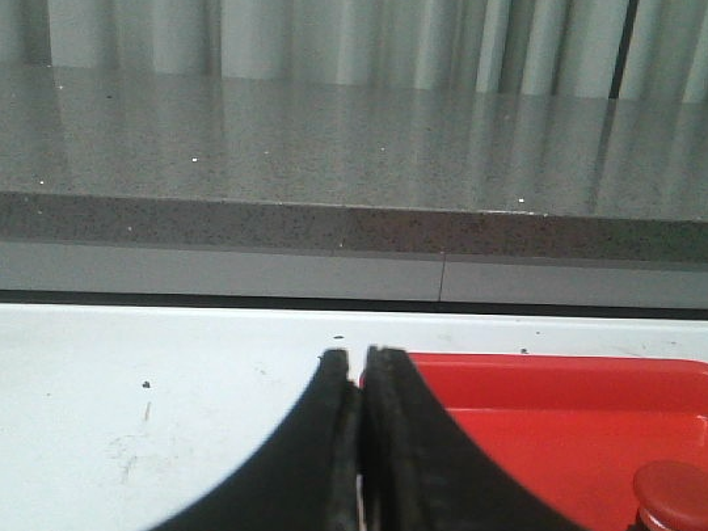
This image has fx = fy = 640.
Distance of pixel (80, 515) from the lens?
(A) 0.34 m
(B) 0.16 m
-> A
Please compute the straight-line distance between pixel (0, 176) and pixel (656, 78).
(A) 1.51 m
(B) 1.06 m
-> B
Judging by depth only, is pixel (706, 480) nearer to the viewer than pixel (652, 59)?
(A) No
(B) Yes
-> B
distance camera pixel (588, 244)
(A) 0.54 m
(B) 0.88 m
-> A
